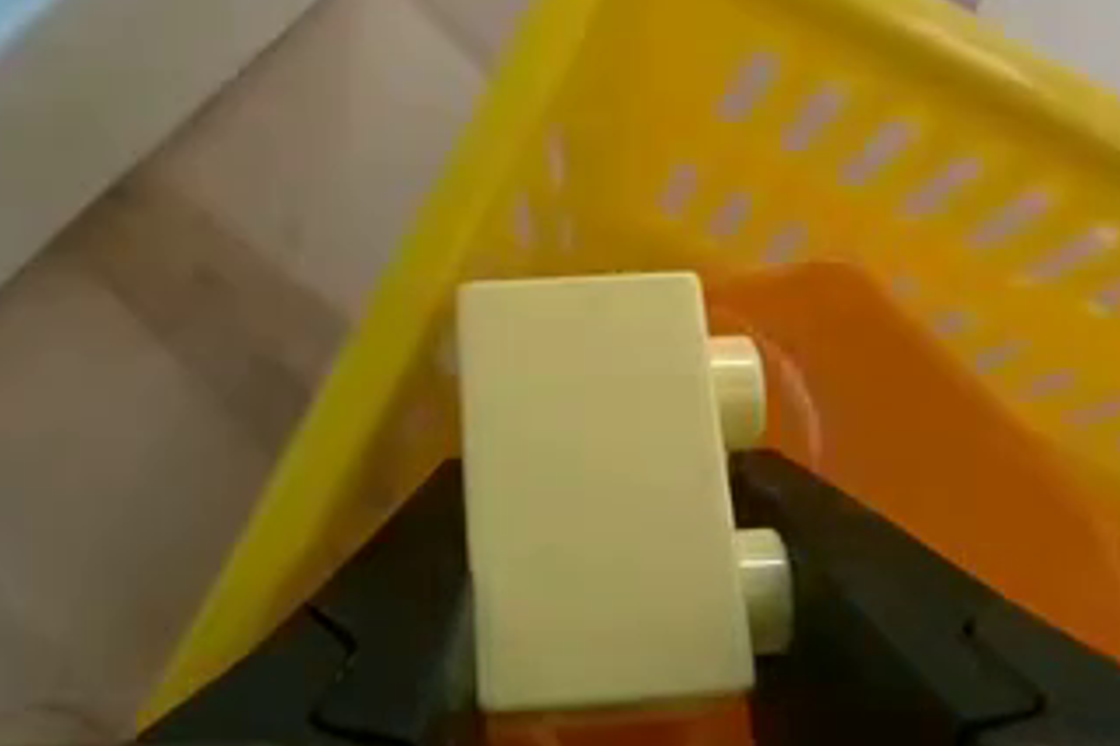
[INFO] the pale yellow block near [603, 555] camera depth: 8.2 cm
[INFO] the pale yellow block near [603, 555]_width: 1.9 cm
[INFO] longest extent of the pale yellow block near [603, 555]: 3.1 cm
